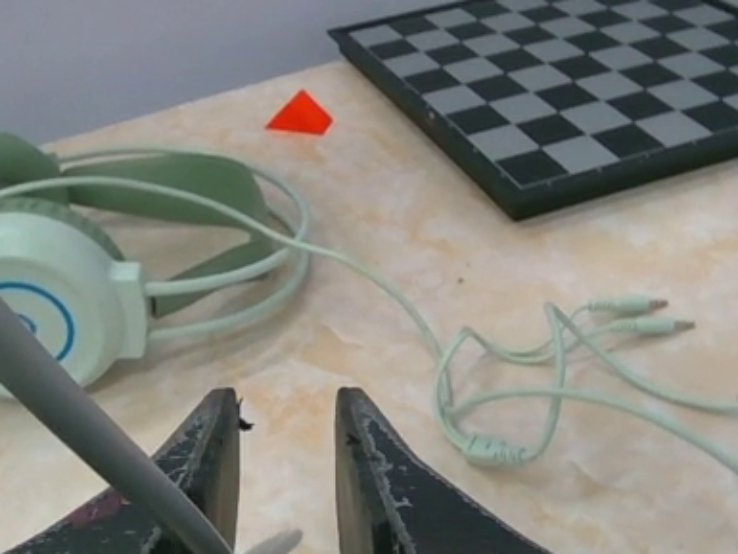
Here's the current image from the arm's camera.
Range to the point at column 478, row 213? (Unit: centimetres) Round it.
53 cm
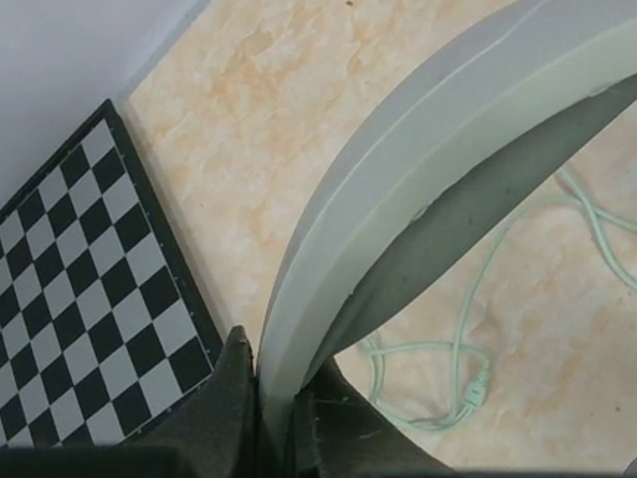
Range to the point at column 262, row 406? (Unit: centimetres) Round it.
10 cm
